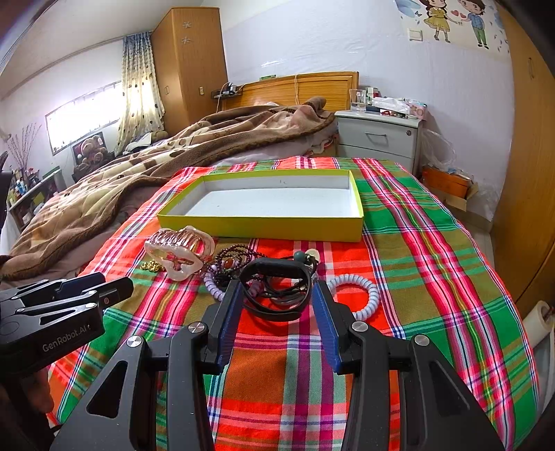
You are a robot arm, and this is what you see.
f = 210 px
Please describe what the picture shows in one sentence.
The picture shows a bedroom in which black gripper fingers extend over a bed with a colorful plaid cover, where a pile of bands and accessories lies in front of a yellow container with a white interior and a brown blanket is bunched to one side.
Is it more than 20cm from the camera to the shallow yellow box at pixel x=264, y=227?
Yes
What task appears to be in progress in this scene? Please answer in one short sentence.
A gripper appears to be picking up hair accessories from a bed, possibly to place them in a nearby container.
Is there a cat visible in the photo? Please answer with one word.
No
